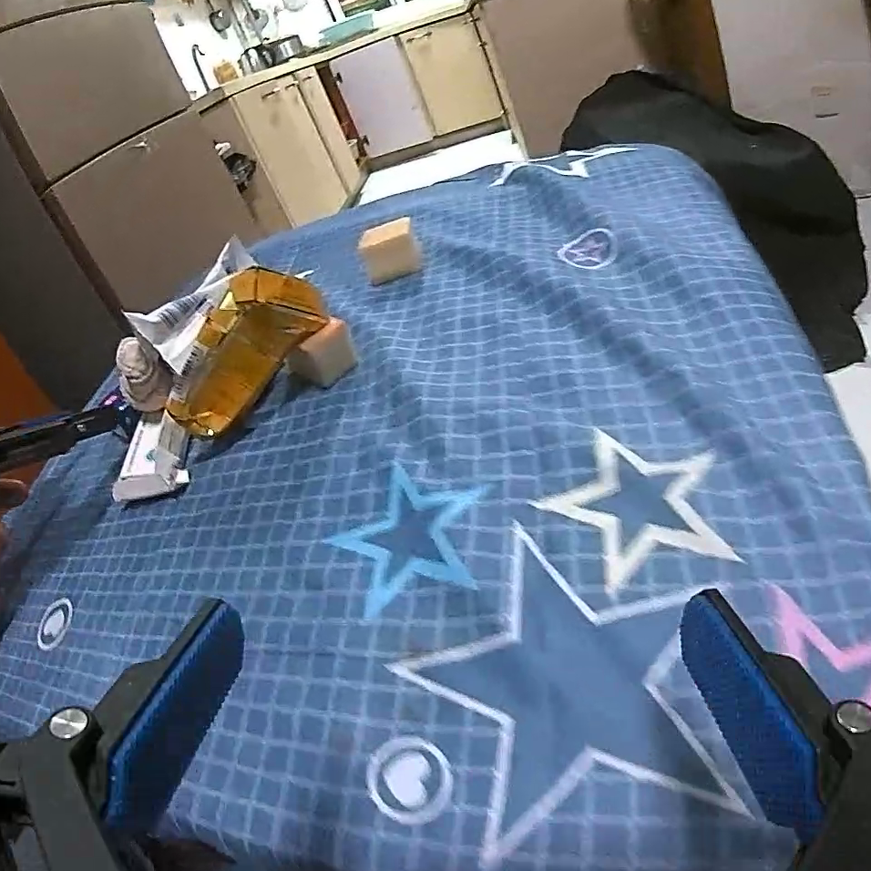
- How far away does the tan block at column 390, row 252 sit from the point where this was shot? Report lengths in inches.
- Roughly 15.1 inches from the viewpoint.
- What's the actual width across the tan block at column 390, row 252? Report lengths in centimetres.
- Just about 4.3 centimetres.
